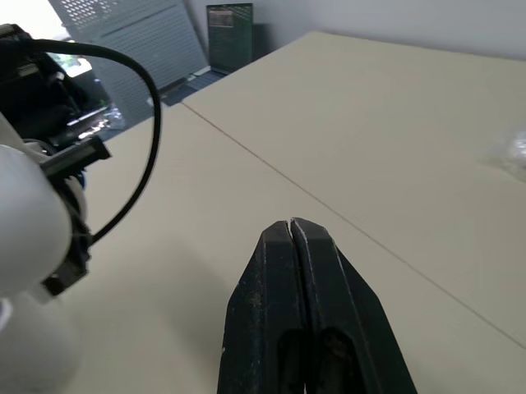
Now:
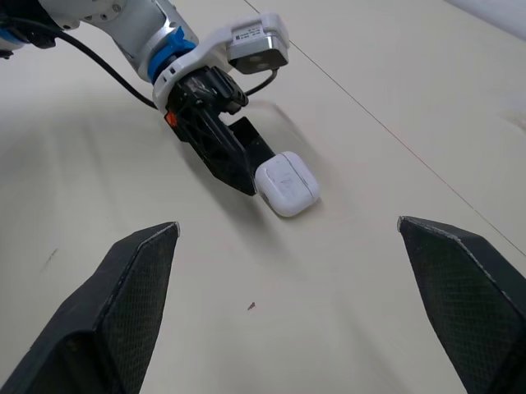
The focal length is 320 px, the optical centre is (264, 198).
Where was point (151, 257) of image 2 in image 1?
on the gripper
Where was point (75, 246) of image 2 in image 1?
out of view
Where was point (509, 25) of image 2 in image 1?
[461, 51]
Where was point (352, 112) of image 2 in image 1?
[314, 213]
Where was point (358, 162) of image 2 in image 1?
hidden
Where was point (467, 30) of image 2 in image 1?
[419, 73]
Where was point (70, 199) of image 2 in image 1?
out of view
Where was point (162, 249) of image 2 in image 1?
on the gripper
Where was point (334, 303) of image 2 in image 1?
out of view
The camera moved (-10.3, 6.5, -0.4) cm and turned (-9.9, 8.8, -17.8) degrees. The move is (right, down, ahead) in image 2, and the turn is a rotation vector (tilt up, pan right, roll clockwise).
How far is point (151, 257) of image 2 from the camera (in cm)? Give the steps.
In image 1: it moves with the camera, so can't triangulate
Depth by eye ≈ 8.0 cm
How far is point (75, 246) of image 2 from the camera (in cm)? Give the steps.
In image 1: out of view, so can't triangulate
Depth by eye ≈ 24.6 cm
